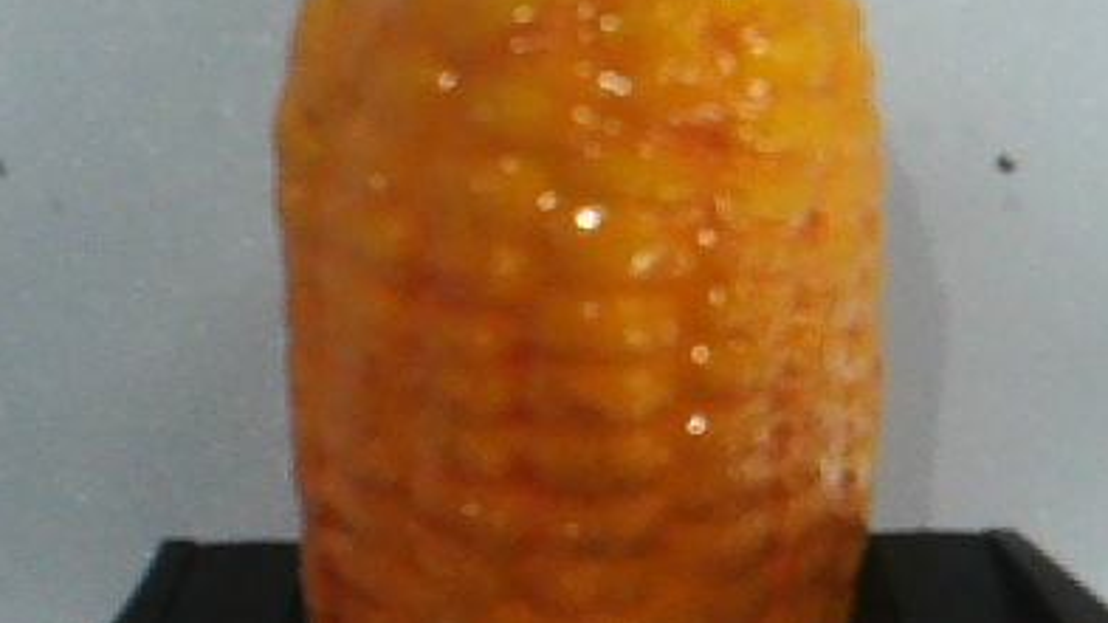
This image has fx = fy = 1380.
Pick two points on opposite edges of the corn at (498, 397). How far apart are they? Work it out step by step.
Actual size: about 4.4 cm
Endpoints: (294, 397), (878, 397)
Apparent size = 878 - 294 = 584 px
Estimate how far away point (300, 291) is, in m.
0.096
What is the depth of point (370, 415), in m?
0.092
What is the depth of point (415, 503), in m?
0.091
